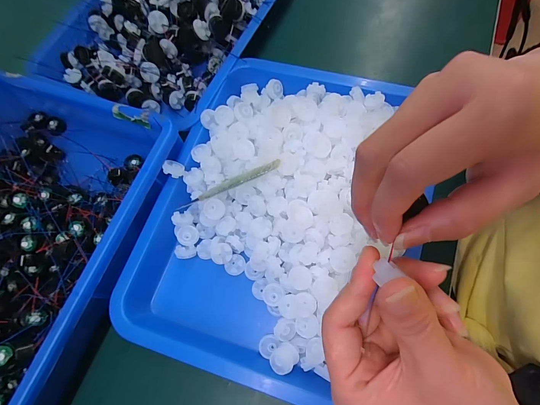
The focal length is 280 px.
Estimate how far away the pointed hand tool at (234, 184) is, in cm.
27.5
